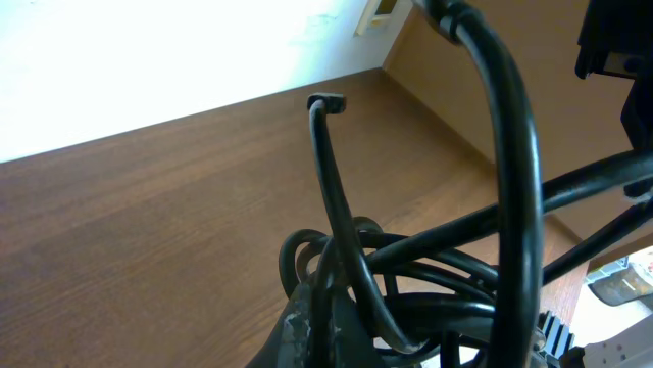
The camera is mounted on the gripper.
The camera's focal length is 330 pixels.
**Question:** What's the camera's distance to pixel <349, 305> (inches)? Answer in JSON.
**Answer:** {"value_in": 3}

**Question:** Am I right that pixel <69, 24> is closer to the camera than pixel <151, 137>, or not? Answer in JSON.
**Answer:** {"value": true}

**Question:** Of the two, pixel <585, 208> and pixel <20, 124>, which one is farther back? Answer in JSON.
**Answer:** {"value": "pixel <585, 208>"}

